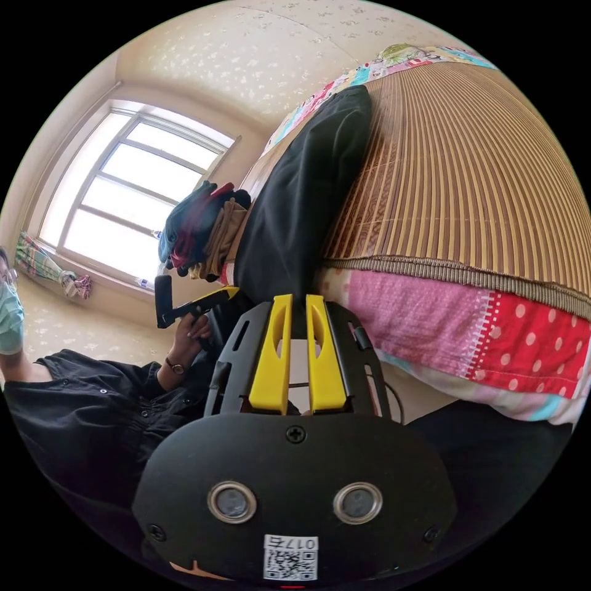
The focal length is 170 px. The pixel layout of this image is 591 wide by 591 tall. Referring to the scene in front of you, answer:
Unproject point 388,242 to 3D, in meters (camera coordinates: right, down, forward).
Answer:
(0.077, -0.050, 0.126)

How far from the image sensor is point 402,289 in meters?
0.113

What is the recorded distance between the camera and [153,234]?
1.167 meters

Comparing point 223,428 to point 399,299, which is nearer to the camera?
point 223,428

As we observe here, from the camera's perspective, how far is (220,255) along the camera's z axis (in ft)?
1.767

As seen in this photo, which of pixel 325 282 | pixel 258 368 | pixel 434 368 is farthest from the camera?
pixel 325 282

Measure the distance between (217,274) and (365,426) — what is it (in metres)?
0.599

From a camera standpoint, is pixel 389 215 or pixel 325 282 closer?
pixel 389 215

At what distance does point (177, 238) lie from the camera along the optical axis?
41.8 cm

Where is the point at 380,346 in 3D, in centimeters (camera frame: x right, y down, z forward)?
(7.5, 3.9, 14.0)

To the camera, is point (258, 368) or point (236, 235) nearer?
point (258, 368)

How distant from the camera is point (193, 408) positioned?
258mm

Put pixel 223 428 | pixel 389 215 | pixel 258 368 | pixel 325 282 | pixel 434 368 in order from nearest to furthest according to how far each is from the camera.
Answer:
1. pixel 223 428
2. pixel 258 368
3. pixel 434 368
4. pixel 389 215
5. pixel 325 282

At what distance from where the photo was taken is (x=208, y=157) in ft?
4.242

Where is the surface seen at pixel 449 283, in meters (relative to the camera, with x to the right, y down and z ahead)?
(0.100, -0.012, 0.086)

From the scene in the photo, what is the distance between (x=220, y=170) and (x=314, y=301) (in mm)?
1827

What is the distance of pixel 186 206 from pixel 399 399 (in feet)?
3.324

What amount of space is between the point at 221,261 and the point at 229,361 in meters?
0.548

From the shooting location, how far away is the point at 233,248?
50.5cm

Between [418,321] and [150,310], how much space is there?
70.03 inches

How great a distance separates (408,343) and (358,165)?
0.227 meters

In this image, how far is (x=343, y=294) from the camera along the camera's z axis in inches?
6.36

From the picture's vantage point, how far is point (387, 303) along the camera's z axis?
123 mm
